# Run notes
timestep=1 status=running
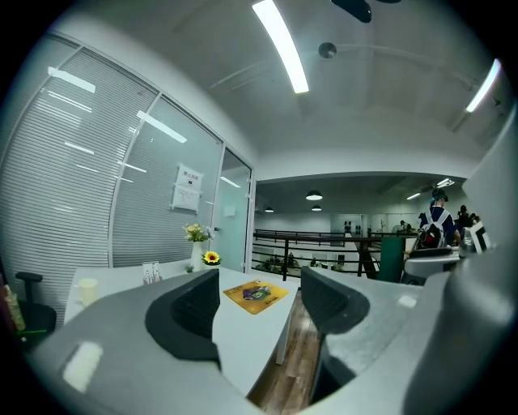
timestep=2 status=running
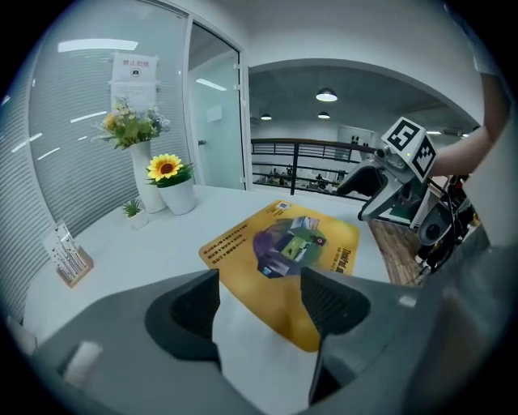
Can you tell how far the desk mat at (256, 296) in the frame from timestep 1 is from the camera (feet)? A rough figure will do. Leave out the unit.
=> 2
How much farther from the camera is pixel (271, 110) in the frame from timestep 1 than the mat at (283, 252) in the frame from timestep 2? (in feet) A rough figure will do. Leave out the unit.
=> 6
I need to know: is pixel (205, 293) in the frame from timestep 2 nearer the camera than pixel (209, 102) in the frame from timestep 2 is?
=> yes
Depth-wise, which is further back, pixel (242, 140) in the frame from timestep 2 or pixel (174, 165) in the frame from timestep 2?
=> pixel (242, 140) in the frame from timestep 2
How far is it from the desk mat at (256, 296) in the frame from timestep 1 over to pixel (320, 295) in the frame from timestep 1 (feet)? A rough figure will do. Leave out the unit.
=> 2
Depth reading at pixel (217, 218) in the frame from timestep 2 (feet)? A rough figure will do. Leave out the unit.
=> 1
